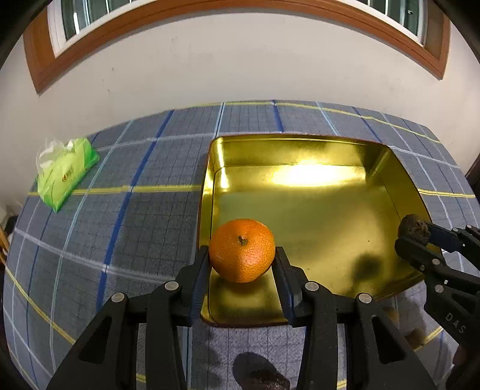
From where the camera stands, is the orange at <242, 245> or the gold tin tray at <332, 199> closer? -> The orange.
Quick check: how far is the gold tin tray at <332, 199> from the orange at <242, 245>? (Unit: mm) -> Around 148 millimeters.
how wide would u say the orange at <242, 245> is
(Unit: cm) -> Around 3.9 centimeters.
